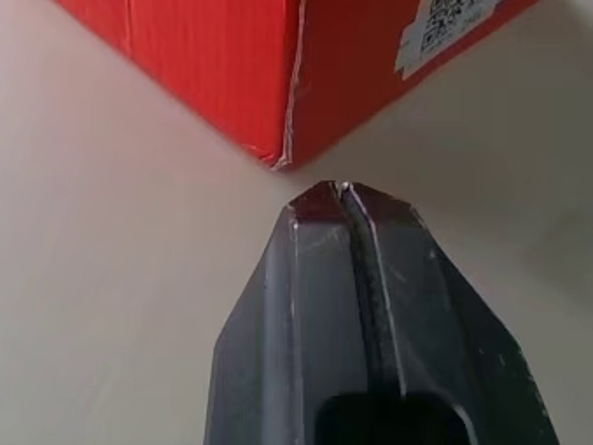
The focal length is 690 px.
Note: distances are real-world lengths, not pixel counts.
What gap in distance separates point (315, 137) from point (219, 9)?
3.6 centimetres

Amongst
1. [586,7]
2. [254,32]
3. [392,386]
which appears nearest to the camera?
[392,386]

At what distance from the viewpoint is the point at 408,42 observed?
160 millimetres

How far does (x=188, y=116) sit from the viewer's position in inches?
6.66

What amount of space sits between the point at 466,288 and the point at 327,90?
86 millimetres

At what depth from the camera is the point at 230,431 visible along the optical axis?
2.49 inches

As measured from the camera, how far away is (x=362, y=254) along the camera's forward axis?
0.071 m

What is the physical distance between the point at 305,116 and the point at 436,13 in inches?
1.68

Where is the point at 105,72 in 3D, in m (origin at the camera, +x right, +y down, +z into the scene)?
(-0.050, -0.039, 0.177)

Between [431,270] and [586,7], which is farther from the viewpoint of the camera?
[586,7]

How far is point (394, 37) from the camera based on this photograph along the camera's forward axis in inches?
6.03

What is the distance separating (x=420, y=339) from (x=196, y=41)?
0.345 ft

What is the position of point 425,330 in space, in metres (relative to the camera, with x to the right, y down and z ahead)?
(0.012, 0.010, 0.065)

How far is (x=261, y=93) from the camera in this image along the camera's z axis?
144 mm

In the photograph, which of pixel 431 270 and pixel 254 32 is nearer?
pixel 431 270

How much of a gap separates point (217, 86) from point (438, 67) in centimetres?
6.4

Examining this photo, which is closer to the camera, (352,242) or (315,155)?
(352,242)

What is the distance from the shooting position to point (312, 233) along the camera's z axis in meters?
0.075

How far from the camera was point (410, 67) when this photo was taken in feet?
0.556

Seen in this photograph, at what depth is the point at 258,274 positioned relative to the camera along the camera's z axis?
0.256 ft

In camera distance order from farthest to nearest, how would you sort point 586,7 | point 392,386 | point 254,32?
point 586,7 → point 254,32 → point 392,386

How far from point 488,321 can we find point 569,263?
85mm

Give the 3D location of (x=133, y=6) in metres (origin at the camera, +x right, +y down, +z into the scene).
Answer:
(-0.039, -0.052, 0.161)
